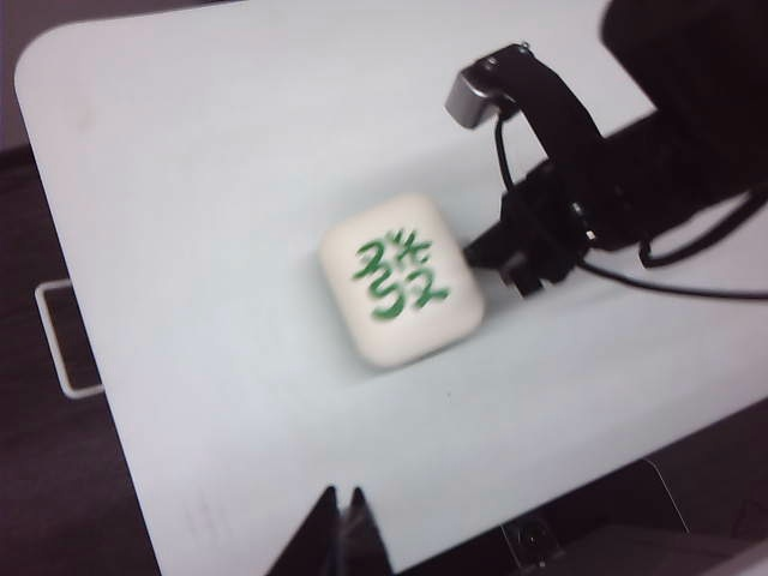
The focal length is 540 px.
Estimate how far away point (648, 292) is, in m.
0.418
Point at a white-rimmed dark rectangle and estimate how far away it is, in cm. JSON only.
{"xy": [66, 336], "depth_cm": 39.3}
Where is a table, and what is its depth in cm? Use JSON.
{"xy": [216, 143], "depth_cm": 41.2}
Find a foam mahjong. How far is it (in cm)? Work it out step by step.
Pixel: (399, 280)
Edge pixels: (369, 211), (432, 352)
Size in the image = sqrt((432 - 369)^2 + (352 - 211)^2) = 154 px
Actual size ≈ 10.0 cm
Depth = focal length * actual size / size in the image = 540 * 10.0 / 154 = 35.1 cm
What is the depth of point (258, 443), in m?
0.361
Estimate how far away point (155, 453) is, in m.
0.353
